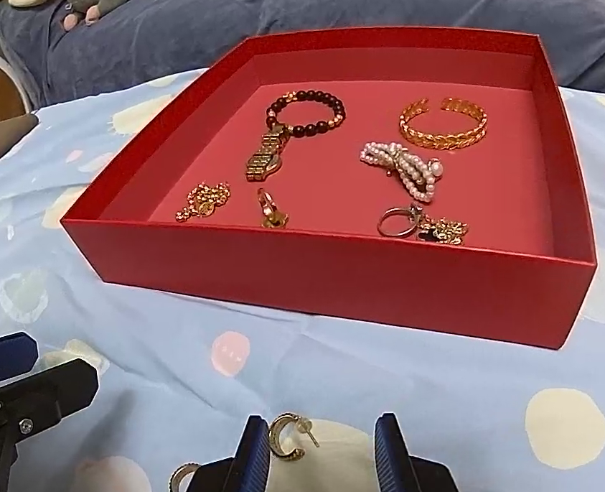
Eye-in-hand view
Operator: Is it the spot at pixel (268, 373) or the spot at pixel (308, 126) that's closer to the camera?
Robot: The spot at pixel (268, 373).
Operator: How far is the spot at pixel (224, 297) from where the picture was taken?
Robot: Roughly 8.0 inches.
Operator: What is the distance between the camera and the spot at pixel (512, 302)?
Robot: Roughly 5.6 inches.
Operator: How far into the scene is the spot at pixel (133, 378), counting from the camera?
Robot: Roughly 7.3 inches.
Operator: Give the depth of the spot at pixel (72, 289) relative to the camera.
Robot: Roughly 9.3 inches.
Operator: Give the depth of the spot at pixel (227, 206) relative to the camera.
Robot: Roughly 10.3 inches.
